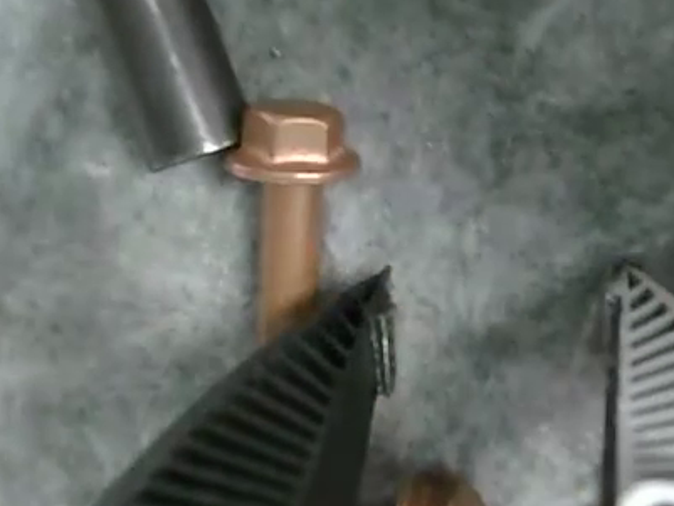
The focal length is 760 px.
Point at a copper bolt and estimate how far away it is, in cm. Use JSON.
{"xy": [293, 150], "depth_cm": 11.0}
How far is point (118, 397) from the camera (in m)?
0.136
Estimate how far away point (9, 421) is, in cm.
14.1
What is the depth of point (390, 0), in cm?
11.5
